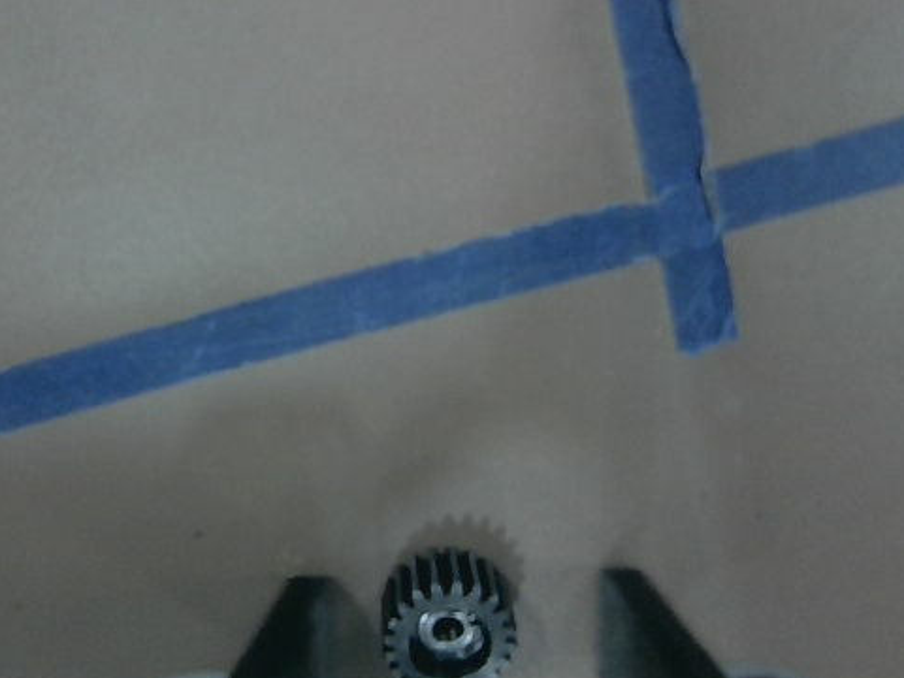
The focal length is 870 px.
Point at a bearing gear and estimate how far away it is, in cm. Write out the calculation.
Position in the image: (449, 624)
Edges: (383, 621), (513, 621)
Size in the image = 513 - 383 = 130 px
Real size ≈ 2.1 cm
Depth = focal length · real size / size in the image = 870 · 2.1 / 130 = 14.1 cm
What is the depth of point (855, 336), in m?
0.14
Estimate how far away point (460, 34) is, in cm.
12.6
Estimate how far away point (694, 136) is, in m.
0.13
